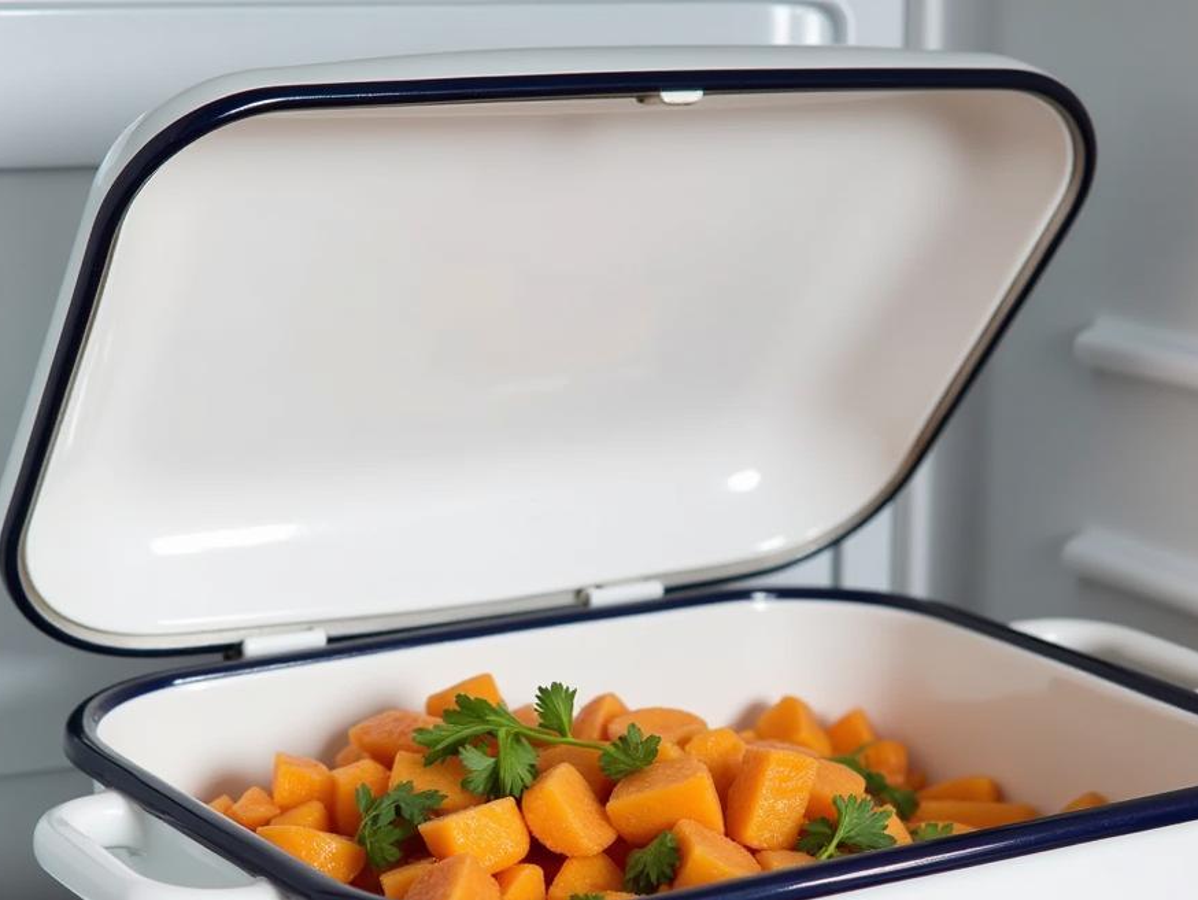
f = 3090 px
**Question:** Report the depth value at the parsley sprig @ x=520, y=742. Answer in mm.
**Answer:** It's roughly 751mm from the lens.

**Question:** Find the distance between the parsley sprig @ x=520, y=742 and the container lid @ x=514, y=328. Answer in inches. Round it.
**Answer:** That's roughly 5in.

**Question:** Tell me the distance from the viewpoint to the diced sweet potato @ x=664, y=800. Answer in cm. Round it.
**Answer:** Maybe 72cm.

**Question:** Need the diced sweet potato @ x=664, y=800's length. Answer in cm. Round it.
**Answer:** Probably 3cm.

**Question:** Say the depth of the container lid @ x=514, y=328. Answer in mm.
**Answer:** Maybe 810mm.

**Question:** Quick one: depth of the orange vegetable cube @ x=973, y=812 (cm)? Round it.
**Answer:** I'd say 81cm.

